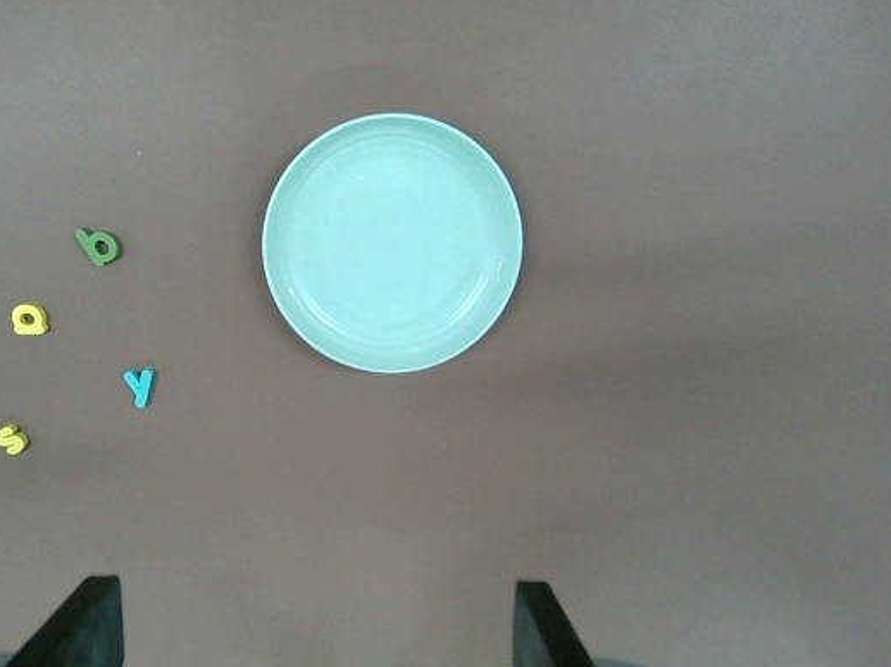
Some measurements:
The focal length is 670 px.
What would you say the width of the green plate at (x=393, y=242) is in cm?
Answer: 19.9
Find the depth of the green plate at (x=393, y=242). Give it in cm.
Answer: 52.9
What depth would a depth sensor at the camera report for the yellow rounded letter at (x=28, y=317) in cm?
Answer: 54.4
